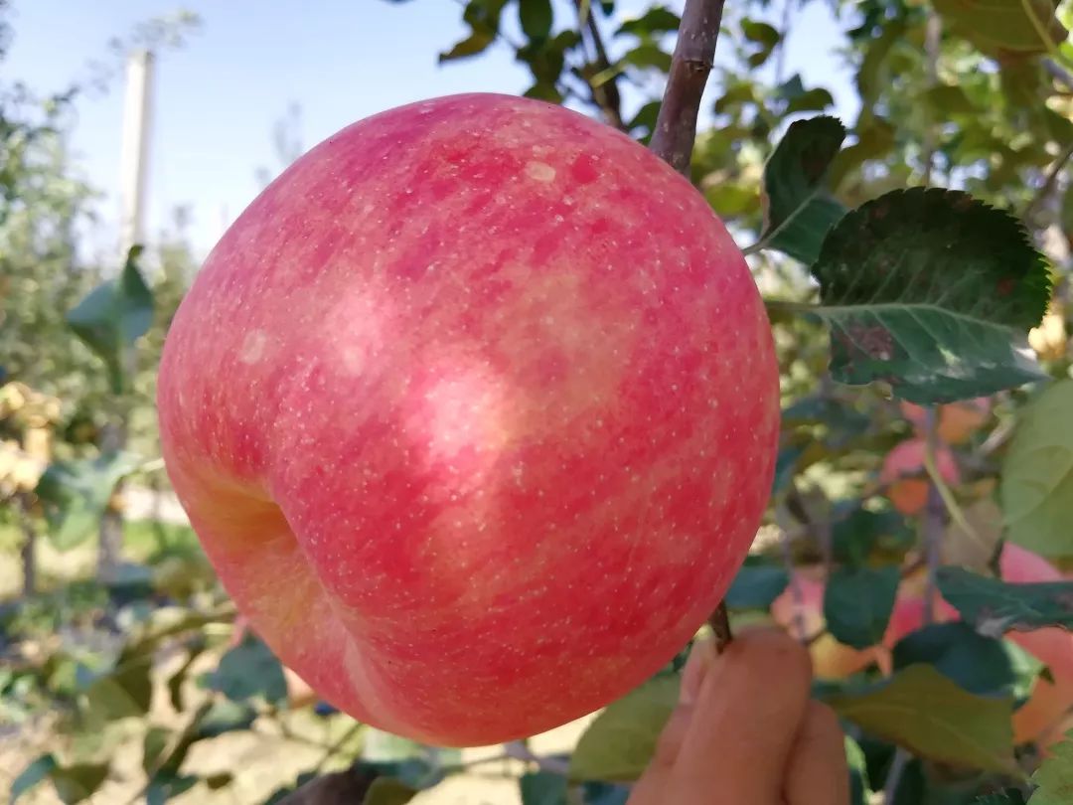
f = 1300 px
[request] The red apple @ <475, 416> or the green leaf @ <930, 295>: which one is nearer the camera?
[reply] red apple
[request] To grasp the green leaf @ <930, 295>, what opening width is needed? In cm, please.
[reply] 3.8
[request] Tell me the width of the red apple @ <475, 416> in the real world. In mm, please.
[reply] 89
